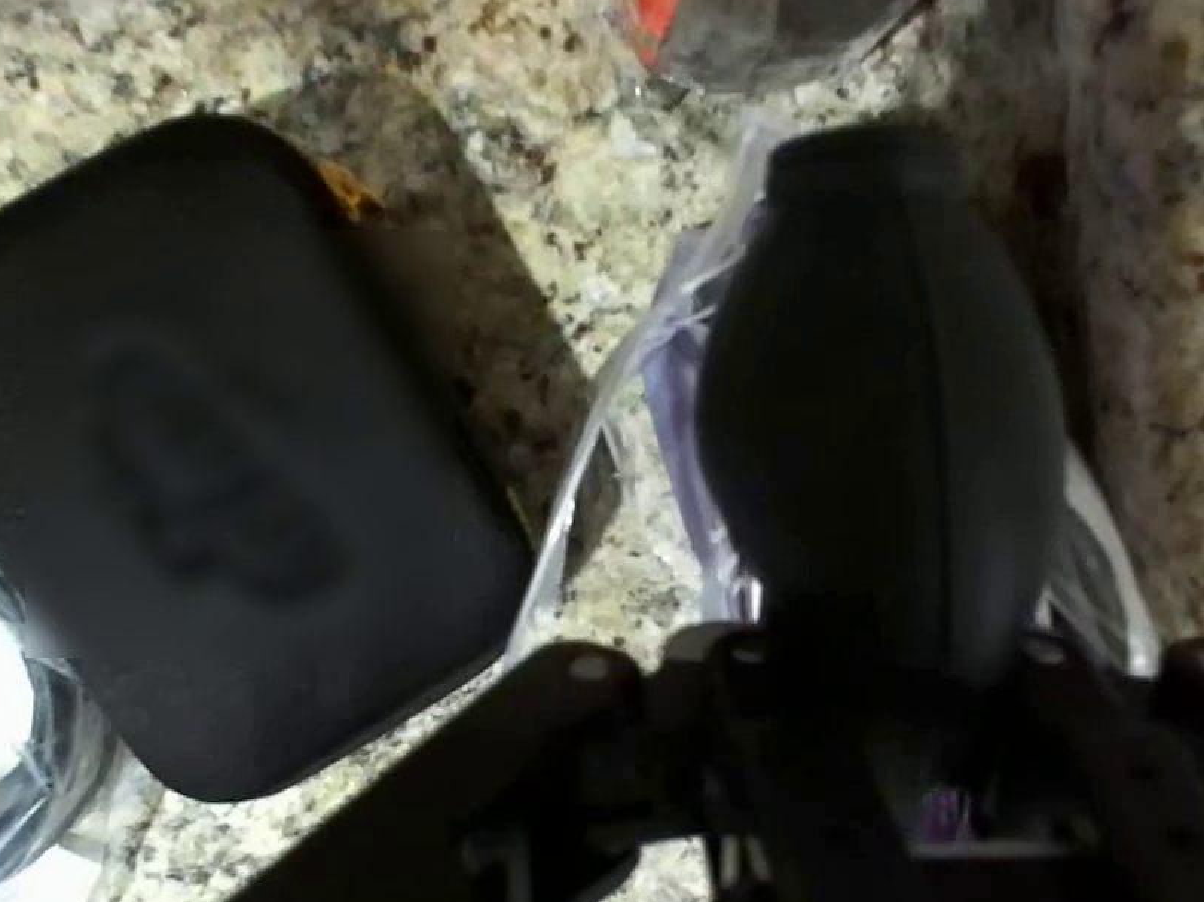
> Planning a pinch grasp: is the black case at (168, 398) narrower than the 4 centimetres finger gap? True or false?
False.
